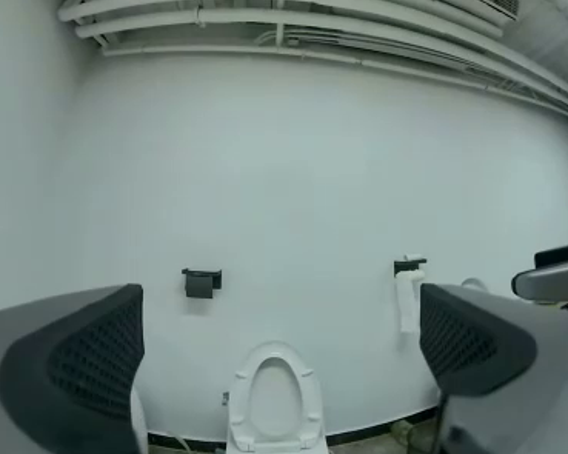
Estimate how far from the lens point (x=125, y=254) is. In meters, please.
1.14

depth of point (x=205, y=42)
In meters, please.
1.30

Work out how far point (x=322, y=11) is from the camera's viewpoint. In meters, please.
1.09

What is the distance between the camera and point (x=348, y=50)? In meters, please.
1.33

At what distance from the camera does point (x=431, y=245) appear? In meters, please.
1.30

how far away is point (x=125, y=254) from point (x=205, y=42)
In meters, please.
1.53

